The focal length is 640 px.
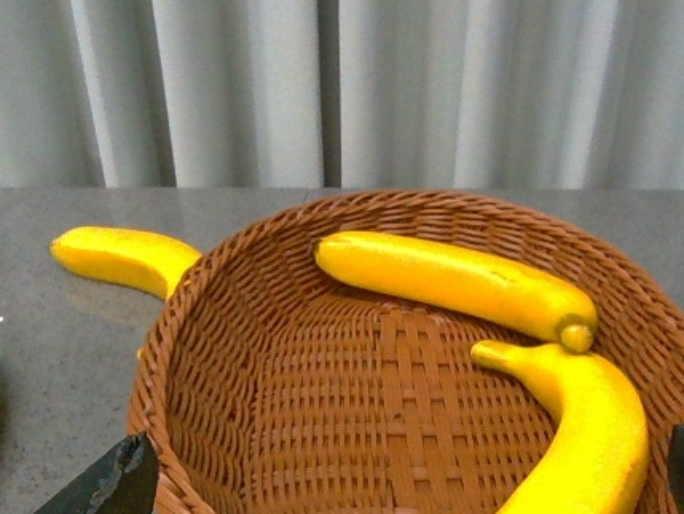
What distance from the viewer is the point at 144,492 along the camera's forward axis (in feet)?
0.301

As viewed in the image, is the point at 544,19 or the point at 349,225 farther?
the point at 544,19

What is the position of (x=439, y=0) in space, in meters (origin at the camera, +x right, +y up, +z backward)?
(0.089, 0.234, -0.598)

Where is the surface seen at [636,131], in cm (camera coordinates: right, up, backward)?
(29.6, 12.5, -64.5)

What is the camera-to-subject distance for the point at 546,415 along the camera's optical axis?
1.033ft

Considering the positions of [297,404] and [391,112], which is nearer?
[297,404]

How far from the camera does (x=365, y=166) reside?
2.161 ft

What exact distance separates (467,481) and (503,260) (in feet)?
0.475

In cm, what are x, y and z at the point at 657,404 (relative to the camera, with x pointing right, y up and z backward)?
(14.3, -6.7, -28.2)

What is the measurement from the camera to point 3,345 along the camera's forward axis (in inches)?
15.64

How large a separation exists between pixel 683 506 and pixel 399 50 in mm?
574

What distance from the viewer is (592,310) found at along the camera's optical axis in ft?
1.050

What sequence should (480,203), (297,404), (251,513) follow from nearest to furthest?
(251,513) < (297,404) < (480,203)

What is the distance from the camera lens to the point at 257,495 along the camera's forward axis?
0.268m

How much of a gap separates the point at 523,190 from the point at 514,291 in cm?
32.8

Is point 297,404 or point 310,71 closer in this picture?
point 297,404

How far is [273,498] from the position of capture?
10.57 inches

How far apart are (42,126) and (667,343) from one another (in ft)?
1.989

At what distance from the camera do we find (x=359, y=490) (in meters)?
0.274

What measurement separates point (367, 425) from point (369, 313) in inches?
4.04

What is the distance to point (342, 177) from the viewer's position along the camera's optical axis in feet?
2.171

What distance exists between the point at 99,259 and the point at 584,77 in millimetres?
463

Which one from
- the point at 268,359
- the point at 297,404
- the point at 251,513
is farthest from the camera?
the point at 268,359
